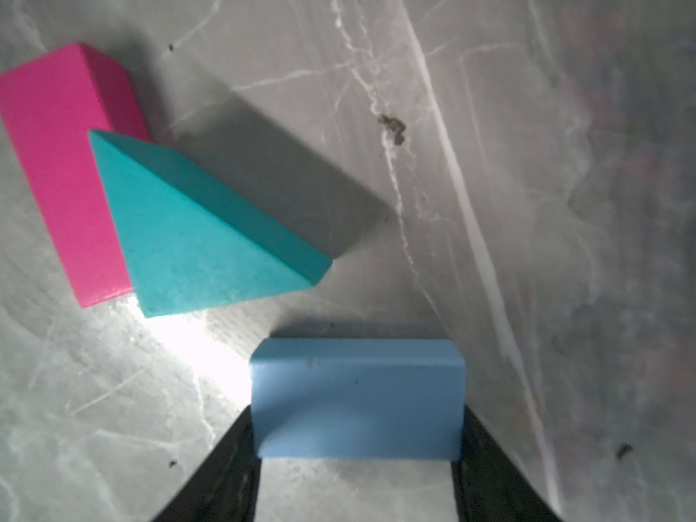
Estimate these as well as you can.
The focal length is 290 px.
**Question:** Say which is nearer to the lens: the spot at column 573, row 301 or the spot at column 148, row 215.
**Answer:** the spot at column 148, row 215

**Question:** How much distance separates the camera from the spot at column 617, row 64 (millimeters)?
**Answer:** 85 millimetres

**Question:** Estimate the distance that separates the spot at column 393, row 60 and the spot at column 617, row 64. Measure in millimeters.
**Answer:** 64 millimetres

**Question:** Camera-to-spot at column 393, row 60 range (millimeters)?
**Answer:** 85 millimetres

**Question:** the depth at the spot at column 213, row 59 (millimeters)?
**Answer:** 85 millimetres

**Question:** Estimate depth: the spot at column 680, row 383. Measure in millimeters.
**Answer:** 98 millimetres

